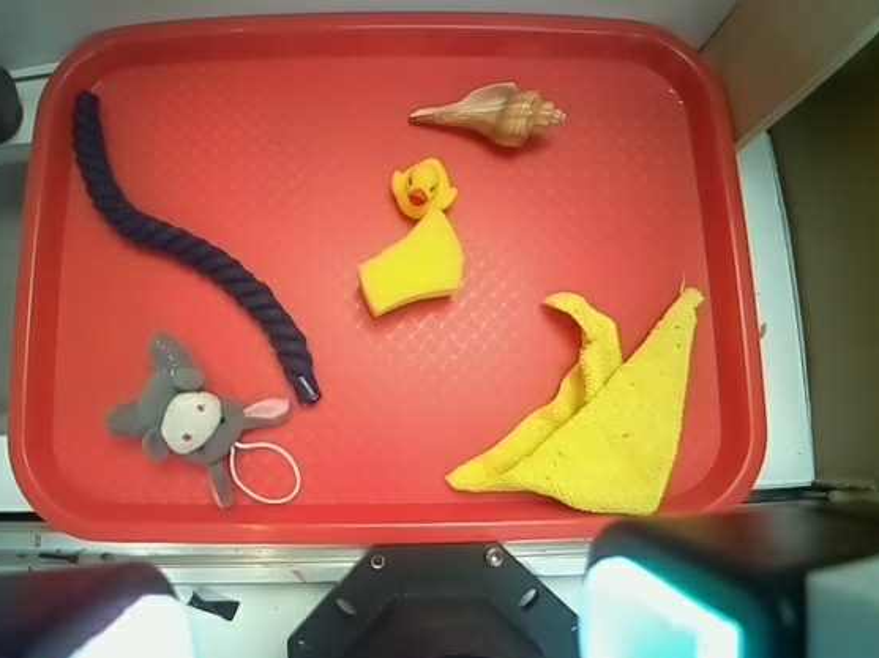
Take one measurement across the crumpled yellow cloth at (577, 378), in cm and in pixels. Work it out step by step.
Actual span: about 10.5 cm
Edges: (557, 498), (590, 305)
Apparent span = sqrt((590 - 557)^2 + (498 - 305)^2) = 196 px
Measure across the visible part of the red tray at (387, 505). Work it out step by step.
Actual span: about 40.6 cm
Edges: (19, 279), (750, 279)
Apparent span = 750 - 19 = 731 px
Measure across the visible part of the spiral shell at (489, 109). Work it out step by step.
Actual span: about 2.8 cm
Edges: (483, 134), (496, 84)
Apparent span = sqrt((496 - 483)^2 + (134 - 84)^2) = 52 px
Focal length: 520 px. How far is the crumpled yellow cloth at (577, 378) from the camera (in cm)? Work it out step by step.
Depth = focal length * actual span / apparent span = 520 * 10.5 / 196 = 27.9 cm
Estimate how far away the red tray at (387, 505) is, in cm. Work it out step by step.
Depth = focal length * actual span / apparent span = 520 * 40.6 / 731 = 28.9 cm
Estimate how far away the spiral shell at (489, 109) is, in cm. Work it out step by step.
Depth = focal length * actual span / apparent span = 520 * 2.8 / 52 = 28.0 cm
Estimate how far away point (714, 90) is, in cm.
29.3
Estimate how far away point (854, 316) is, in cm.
26.1
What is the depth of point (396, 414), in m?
0.28
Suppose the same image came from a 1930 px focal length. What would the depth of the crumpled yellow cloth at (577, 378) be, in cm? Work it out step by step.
Depth = focal length * actual span / apparent span = 1930 * 10.5 / 196 = 103.4 cm
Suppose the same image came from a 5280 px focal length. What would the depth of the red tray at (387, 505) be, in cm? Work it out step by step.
Depth = focal length * actual span / apparent span = 5280 * 40.6 / 731 = 293.3 cm
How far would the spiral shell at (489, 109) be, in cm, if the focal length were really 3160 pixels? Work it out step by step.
Depth = focal length * actual span / apparent span = 3160 * 2.8 / 52 = 170.2 cm
